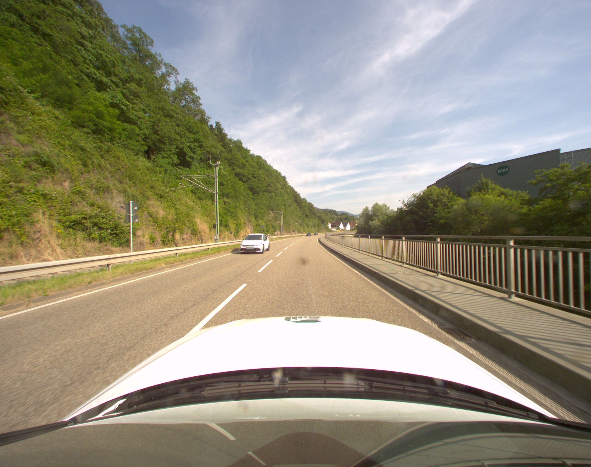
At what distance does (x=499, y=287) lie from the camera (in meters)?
4.55

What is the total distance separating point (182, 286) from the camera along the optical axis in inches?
251

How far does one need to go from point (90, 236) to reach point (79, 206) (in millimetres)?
2189

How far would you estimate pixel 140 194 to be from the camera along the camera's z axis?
2431 cm

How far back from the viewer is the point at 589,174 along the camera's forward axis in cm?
2268

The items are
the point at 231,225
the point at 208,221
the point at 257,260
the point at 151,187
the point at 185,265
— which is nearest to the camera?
the point at 185,265

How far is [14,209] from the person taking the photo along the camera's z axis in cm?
1201

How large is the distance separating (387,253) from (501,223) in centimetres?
2774

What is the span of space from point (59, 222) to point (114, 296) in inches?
562

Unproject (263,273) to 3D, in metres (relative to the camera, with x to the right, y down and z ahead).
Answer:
(-1.37, 1.56, 8.47)

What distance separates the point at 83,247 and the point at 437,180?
7522 centimetres

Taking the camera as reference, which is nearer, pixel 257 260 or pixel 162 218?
pixel 257 260

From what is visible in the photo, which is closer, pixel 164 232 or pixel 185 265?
pixel 185 265

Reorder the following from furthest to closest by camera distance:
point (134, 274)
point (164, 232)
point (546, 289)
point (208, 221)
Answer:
point (208, 221)
point (164, 232)
point (134, 274)
point (546, 289)

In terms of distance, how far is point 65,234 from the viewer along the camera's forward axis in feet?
47.9

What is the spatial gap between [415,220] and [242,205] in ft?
137

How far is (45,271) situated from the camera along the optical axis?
568cm

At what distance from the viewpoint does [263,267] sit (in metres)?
9.98

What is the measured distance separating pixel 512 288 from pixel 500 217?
32673 millimetres

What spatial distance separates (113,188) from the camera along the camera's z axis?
20.5m

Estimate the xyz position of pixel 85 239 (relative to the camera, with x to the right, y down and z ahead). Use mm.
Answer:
(-15750, 510, 16236)

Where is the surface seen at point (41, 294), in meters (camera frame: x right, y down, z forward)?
(-6.04, 1.44, 5.17)

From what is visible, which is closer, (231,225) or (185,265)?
(185,265)
